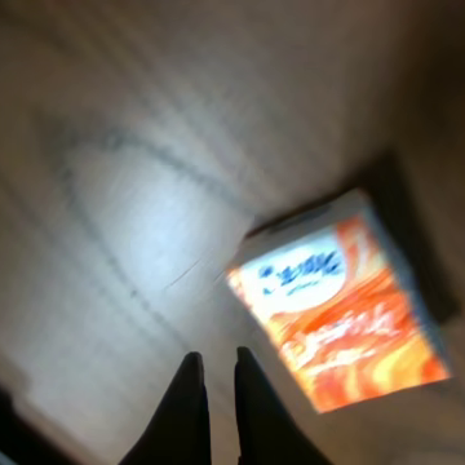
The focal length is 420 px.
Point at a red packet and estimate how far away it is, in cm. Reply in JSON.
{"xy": [320, 282], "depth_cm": 14.1}
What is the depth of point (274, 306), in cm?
14.8
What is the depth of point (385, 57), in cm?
13.9
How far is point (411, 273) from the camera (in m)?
0.165
